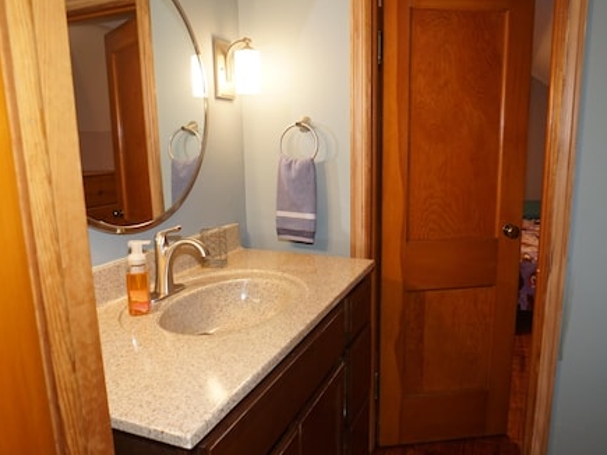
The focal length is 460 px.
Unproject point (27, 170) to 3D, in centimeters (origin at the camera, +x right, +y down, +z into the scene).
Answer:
(-28, -6, 47)

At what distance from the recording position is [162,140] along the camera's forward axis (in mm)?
1520

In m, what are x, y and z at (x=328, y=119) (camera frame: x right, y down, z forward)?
(0.10, -0.43, 1.83)

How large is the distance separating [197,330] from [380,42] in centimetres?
127

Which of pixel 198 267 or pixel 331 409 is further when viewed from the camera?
pixel 198 267

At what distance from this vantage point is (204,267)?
65.0 inches

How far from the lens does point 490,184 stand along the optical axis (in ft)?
6.17

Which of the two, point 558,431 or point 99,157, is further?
point 558,431

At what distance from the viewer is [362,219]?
1.83 metres

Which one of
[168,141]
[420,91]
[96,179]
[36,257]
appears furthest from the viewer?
[420,91]

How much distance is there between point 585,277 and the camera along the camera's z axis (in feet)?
5.13

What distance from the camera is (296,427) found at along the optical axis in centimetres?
112

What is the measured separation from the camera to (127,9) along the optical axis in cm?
136

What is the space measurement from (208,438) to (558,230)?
135 centimetres

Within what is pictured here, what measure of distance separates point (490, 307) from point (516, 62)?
3.37 feet

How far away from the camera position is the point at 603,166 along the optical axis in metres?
1.49

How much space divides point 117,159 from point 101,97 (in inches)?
7.0

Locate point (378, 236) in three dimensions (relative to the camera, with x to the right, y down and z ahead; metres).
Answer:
(0.32, 0.04, 1.92)

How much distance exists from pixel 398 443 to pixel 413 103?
1505mm

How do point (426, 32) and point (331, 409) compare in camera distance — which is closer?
point (331, 409)

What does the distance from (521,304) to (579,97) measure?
1.95 meters

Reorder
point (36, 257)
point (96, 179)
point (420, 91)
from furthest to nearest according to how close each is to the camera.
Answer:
point (420, 91)
point (96, 179)
point (36, 257)

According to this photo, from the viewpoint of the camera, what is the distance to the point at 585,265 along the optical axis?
1557 millimetres
